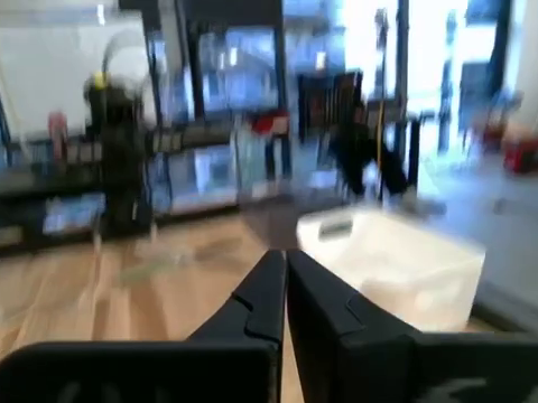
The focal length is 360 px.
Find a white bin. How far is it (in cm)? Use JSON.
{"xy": [371, 234], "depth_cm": 52.5}
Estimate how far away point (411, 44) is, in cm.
405.8
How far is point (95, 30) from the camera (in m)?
2.766
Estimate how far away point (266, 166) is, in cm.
295.1
